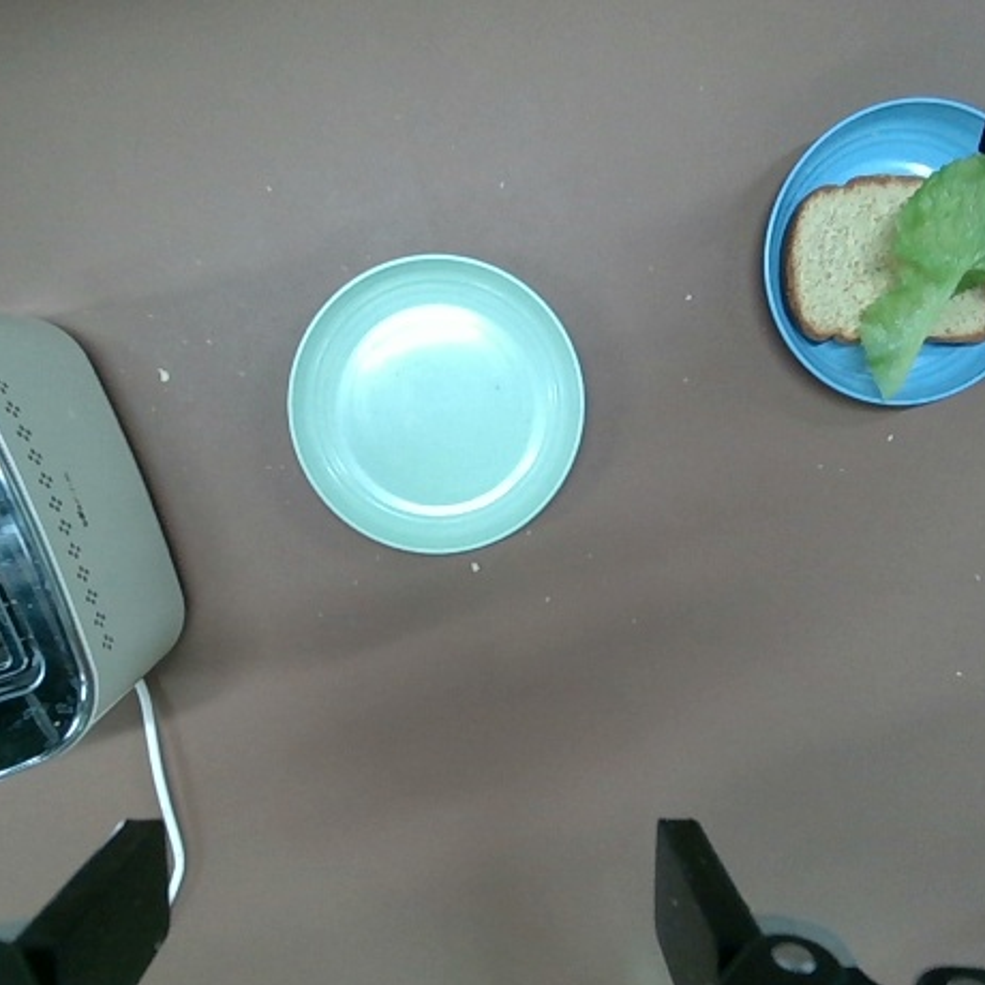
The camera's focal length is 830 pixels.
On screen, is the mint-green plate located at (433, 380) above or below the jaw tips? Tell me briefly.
The mint-green plate located at (433, 380) appears above the jaw tips in the picture.
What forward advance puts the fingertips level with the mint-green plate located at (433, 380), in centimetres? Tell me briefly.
Estimated 41.9 centimeters.
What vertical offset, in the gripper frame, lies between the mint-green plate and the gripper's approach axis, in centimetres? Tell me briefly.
Looks like 12.4 centimeters up.
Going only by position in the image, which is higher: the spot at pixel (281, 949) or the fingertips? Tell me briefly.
The fingertips are higher in the image.
